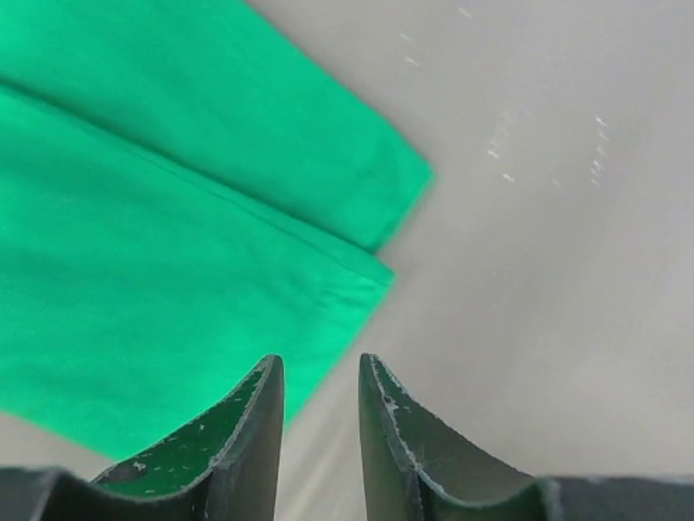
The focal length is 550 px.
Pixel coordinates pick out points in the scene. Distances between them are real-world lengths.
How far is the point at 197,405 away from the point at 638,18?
24.5 centimetres

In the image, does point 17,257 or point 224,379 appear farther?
point 224,379

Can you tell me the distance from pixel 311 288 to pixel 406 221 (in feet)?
0.158

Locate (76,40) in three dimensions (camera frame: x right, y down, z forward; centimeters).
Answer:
(-9.3, -7.6, 19.0)

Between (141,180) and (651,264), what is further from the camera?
(651,264)

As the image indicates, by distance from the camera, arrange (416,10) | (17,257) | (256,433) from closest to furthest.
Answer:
(256,433) < (17,257) < (416,10)

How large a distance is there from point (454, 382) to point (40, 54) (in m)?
0.207

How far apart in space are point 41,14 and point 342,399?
182 millimetres

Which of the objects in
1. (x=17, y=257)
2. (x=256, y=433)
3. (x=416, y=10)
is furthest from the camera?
(x=416, y=10)

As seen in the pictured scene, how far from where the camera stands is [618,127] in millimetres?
244

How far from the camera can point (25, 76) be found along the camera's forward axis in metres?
0.189

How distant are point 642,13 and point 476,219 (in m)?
0.112

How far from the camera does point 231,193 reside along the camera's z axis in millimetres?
210

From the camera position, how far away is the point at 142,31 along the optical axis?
19.5 cm

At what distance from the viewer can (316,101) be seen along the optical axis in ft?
0.694

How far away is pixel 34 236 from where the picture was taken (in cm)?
19.6

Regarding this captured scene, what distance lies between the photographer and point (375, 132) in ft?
0.714

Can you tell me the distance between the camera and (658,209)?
0.256 meters

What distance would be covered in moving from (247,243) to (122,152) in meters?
0.056

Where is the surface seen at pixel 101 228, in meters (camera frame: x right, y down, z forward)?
(-0.091, -0.012, 0.201)

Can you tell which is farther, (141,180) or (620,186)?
(620,186)

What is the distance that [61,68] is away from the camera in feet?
0.626

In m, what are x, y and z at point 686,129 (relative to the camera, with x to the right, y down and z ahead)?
(0.153, -0.059, 0.252)
